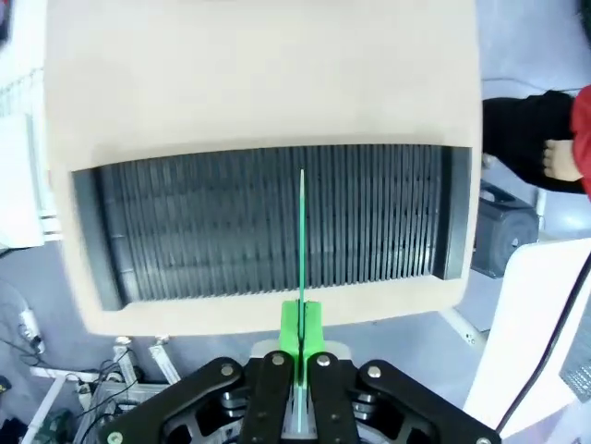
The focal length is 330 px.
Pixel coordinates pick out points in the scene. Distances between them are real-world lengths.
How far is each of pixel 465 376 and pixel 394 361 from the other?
61.9 centimetres

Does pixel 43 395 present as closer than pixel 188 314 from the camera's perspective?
No

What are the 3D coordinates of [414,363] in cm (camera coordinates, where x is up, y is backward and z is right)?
(-74.5, -167.5, 67.0)

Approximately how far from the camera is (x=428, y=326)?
1606 mm

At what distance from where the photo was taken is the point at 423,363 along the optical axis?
1.688 metres

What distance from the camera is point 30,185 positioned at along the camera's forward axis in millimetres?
456

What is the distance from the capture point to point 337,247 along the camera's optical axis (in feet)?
1.332

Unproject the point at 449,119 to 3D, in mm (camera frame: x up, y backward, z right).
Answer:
(152, -399, 210)

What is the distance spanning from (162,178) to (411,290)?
37.2 centimetres

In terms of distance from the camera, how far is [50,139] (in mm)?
334

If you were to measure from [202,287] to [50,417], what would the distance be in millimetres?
2103

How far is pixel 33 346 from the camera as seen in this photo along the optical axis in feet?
4.373

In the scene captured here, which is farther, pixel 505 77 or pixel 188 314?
pixel 505 77

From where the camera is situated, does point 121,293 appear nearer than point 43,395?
Yes

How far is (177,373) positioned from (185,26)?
4.770 feet

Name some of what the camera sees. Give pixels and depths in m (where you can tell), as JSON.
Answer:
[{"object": "BCB", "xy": [301, 232]}, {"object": "rack", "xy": [203, 232], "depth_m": 0.378}]

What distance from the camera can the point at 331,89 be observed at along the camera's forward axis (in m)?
0.370

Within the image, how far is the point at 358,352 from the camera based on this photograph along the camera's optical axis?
158.8 centimetres
